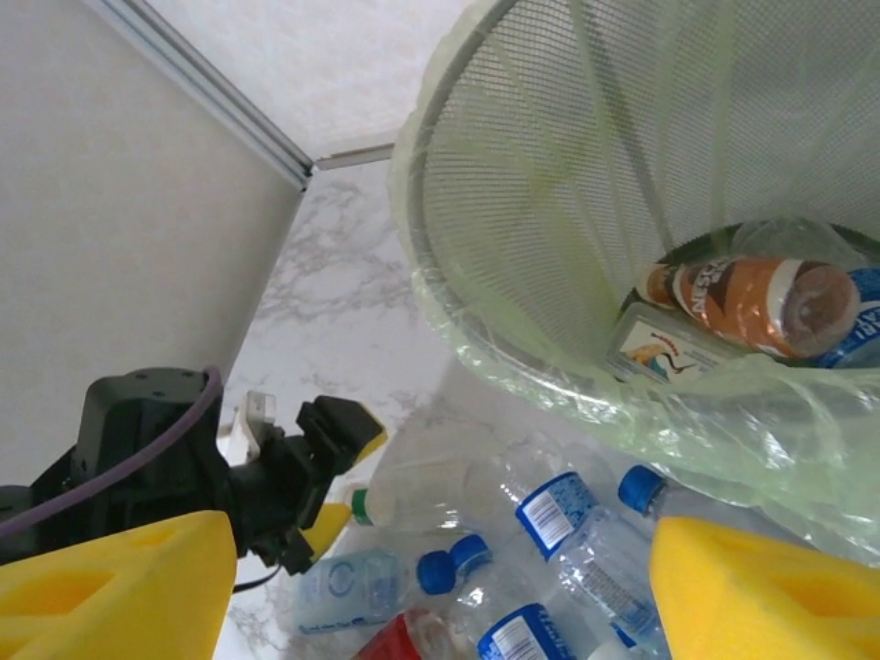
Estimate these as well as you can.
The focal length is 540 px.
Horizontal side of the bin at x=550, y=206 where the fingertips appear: left
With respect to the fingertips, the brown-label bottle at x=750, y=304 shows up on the right side of the frame.
